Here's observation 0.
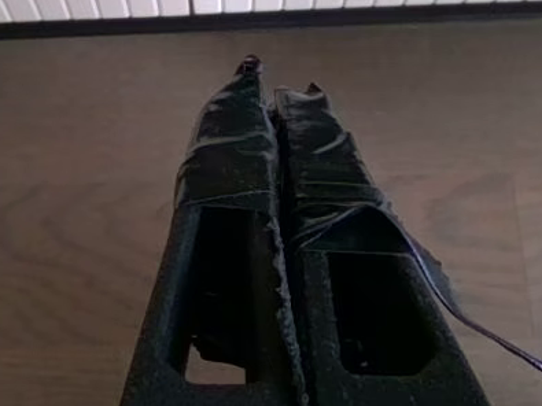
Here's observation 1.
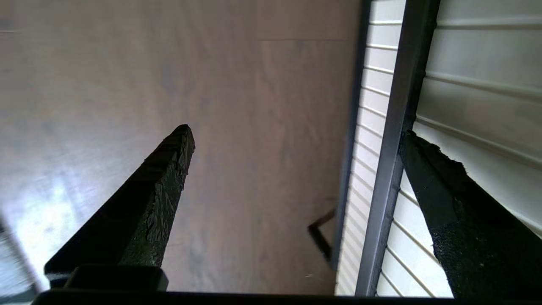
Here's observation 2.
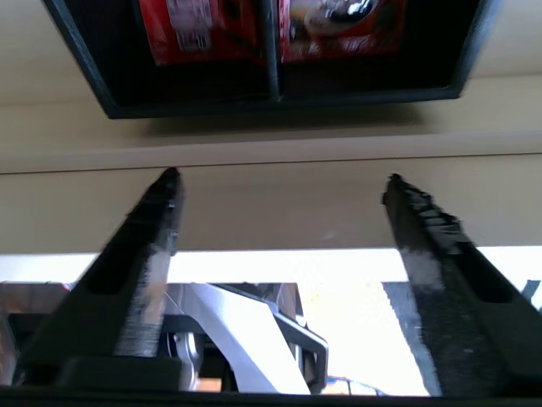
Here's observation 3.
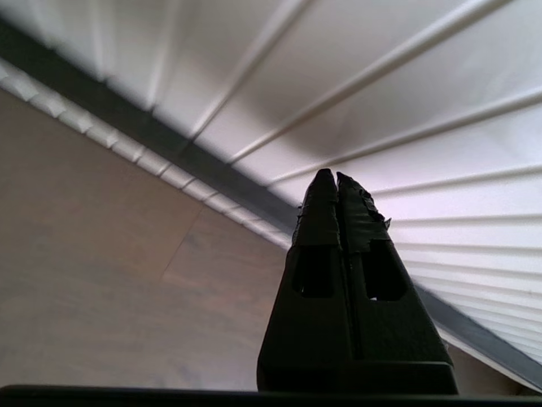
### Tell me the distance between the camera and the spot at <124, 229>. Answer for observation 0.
0.708 meters

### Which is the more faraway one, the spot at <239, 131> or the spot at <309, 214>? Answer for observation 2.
the spot at <239, 131>

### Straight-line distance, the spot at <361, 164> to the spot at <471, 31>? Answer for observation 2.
0.069 meters

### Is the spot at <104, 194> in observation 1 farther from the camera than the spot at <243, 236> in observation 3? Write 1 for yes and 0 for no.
0

